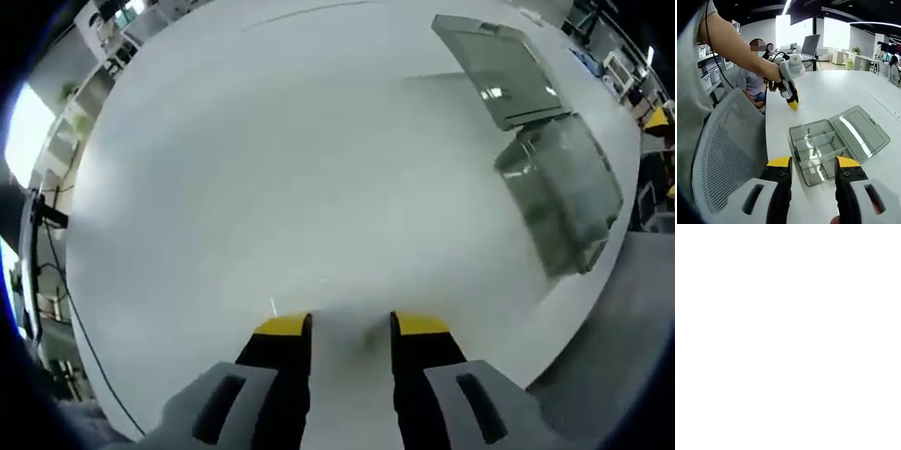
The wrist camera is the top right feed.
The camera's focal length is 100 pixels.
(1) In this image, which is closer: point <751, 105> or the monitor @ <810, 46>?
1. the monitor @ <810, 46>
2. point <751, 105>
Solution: 2
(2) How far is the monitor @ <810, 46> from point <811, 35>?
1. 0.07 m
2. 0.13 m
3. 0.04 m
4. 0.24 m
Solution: 2
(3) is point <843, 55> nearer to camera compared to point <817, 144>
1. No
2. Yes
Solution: 1
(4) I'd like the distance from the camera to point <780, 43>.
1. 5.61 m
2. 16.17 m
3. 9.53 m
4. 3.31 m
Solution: 4
